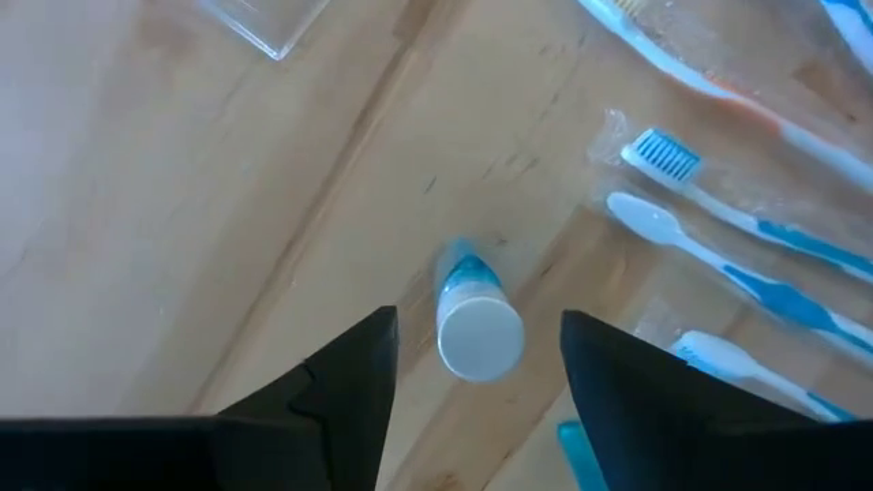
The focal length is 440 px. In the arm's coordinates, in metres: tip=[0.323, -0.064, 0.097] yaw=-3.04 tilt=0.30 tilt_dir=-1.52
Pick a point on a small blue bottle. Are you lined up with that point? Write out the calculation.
Small blue bottle: at (476, 314)
Where the gripper would land: (481, 326)
Offset right in the image ≈ -0.002 m
Offset up in the image ≈ 0.003 m
Image right, in the arm's axes = (cos(yaw), sin(yaw)) = (cos(-3.04), sin(-3.04)) = (-0.995, -0.101)
Image up, in the arm's axes = (-sin(yaw), cos(yaw)) = (0.101, -0.995)
Move = offset right × image right + offset up × image up = -0.002 × (-0.995, -0.101) + 0.003 × (0.101, -0.995) = (0.002, -0.003) m
Target = tip + move = (0.323, -0.064) + (0.002, -0.003) = (0.325, -0.067) m
Length of the move = √(0.002² + (-0.003)²) = 0.004 m
Lined up (within 0.02 m)? 0.004 < 0.02, so yes
